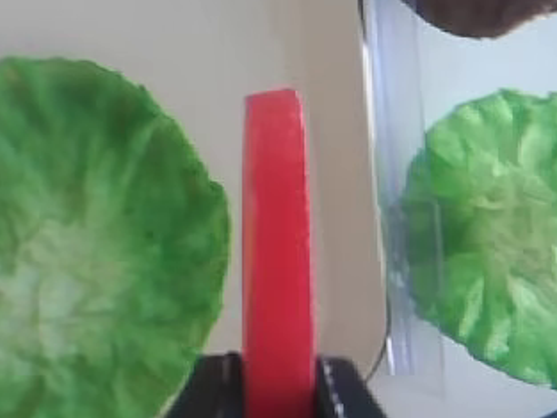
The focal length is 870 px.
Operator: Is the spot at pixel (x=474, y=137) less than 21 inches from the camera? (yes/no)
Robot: Yes.
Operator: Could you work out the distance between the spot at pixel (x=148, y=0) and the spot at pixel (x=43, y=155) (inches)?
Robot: 2.7
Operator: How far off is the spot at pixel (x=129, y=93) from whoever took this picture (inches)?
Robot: 10.2
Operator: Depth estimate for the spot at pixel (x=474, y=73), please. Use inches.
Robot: 14.8
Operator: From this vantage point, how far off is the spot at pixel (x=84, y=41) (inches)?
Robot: 10.8
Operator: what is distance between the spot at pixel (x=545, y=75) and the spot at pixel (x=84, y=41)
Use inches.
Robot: 8.9
